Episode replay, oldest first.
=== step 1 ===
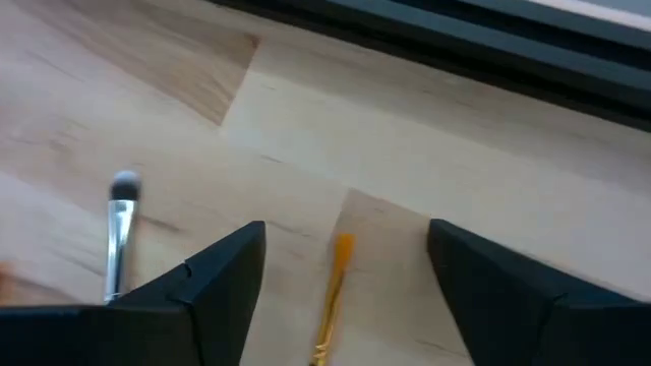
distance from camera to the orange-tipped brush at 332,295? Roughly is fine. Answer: approx. 11 cm
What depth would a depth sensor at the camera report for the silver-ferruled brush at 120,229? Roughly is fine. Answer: approx. 12 cm
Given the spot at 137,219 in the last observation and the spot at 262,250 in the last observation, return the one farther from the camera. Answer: the spot at 137,219 in the last observation
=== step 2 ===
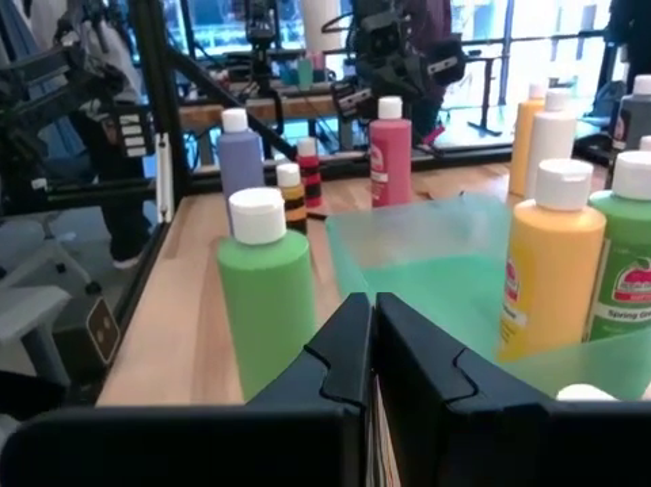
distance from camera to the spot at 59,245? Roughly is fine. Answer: approx. 259 cm
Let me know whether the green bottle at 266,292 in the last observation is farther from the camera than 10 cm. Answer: yes
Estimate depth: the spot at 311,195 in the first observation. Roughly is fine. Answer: approx. 12 cm
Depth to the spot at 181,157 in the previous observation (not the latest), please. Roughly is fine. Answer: approx. 13 cm
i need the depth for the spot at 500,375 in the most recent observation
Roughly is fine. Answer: approx. 7 cm
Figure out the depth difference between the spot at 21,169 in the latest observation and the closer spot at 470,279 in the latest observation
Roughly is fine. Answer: approx. 25 cm
